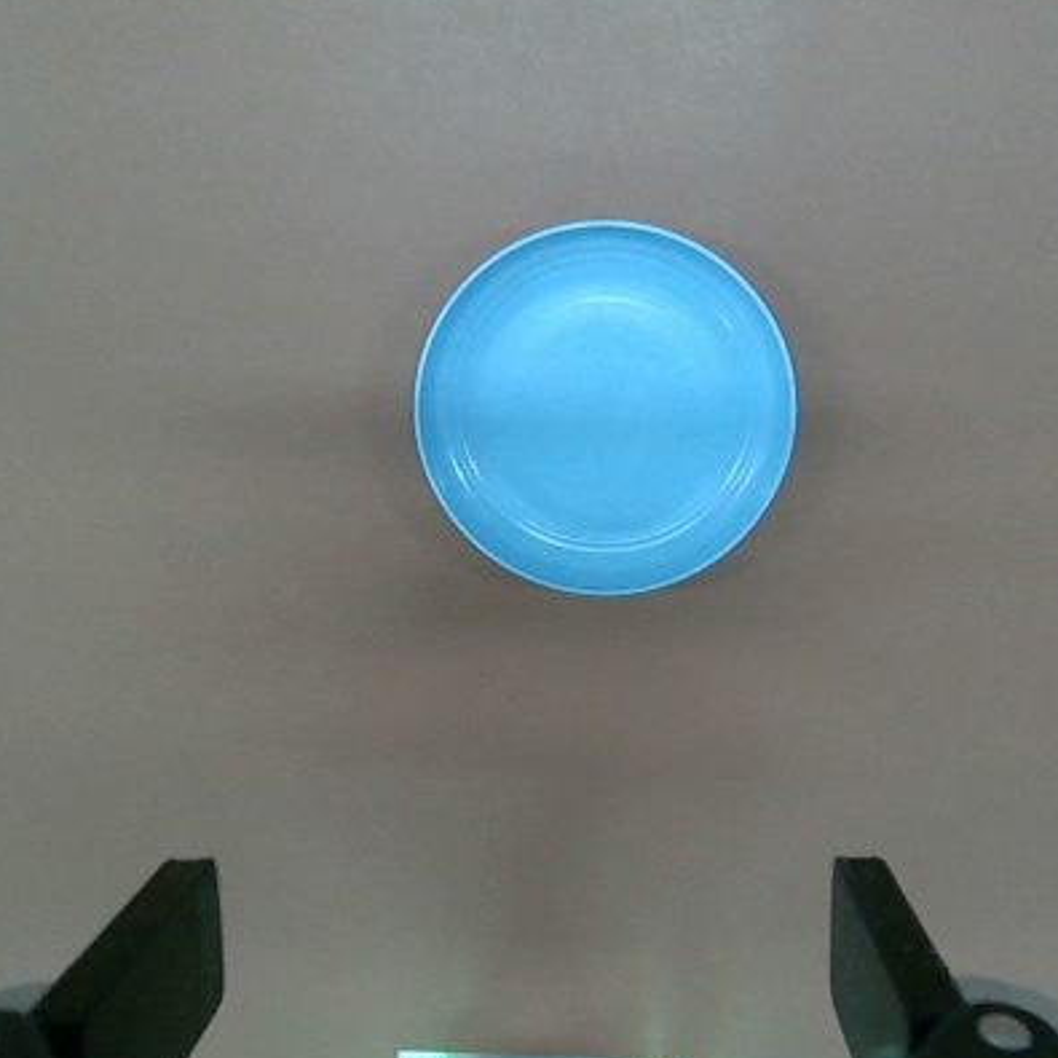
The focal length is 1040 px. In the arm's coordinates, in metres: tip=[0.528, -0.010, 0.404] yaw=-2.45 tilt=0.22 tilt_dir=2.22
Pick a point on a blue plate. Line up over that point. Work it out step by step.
Blue plate: pixel (606, 376)
Going straight down, the gripper lands at: (582, 371)
Offset right in the picture ~ 0.012 m
Offset up in the picture ~ -0.002 m
Picture right, in the arm's axes = (cos(yaw), sin(yaw)) = (cos(-2.45), sin(-2.45)) = (-0.770, -0.638)
Picture up, in the arm's axes = (-sin(yaw), cos(yaw)) = (0.638, -0.770)
Move = offset right * picture right + offset up * picture up = 0.012 * (-0.770, -0.638) + (-0.002) * (0.638, -0.770) = (-0.011, -0.006) m
Goal = tip + move = (0.528, -0.010) + (-0.011, -0.006) = (0.517, -0.016) m
Distance to move = sqrt((-0.011)**2 + (-0.006)**2) = 0.013 m
Already lined up (within 0.02 m)? 0.013 < 0.02, so yes
